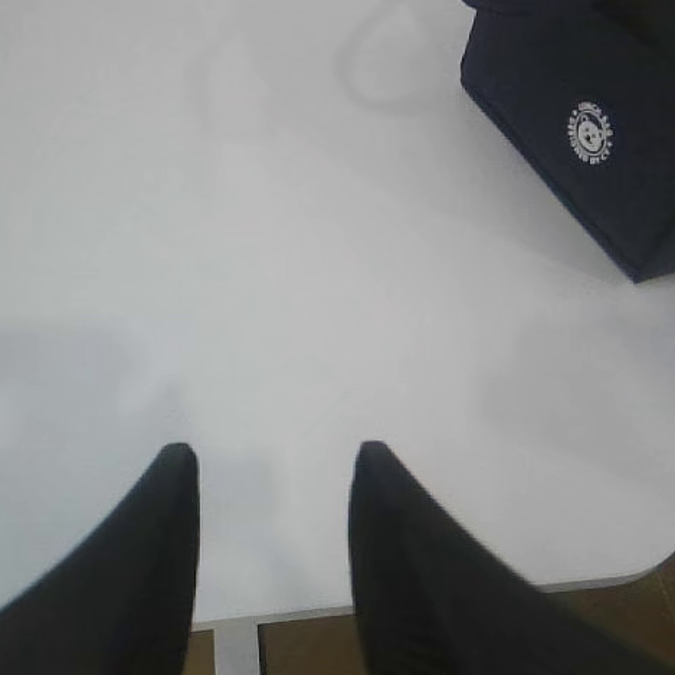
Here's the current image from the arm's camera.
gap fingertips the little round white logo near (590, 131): 35.5 cm.
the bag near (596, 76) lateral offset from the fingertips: 17.5 cm right.
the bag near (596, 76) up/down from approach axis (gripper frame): 5.0 cm up.
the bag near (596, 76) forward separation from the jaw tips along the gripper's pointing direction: 29.8 cm.
